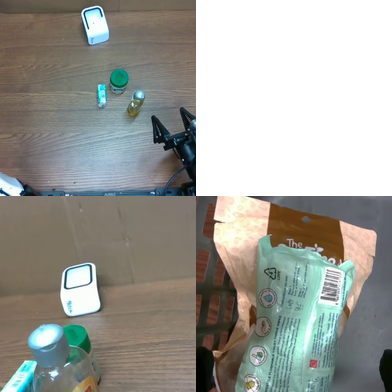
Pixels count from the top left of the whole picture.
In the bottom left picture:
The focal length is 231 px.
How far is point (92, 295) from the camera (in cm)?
53.0
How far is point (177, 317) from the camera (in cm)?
44.5
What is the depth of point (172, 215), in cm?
52.9
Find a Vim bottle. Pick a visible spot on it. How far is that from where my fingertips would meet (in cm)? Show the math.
Where the fingertips would meet: at (90, 384), depth ≈ 9.5 cm
Vim bottle: at (68, 379), depth ≈ 19.0 cm
Ahead = object depth - fingertip depth = 19.0 - 9.5 = 9.5 cm
Right of the fingertips ≈ -1.8 cm
Down from the fingertips ≈ 3.2 cm
Straight-line distance = √(ahead² + right² + down²) = √(9.5² + (-1.8)² + 3.2²) = 10.2 cm
